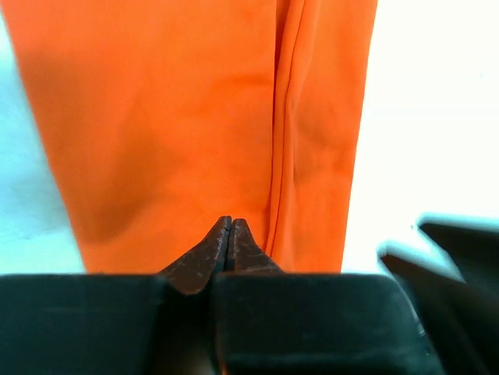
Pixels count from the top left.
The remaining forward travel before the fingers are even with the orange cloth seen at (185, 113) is 7 cm.
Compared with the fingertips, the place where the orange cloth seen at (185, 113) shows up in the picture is higher.
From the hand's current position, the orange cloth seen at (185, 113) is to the left.
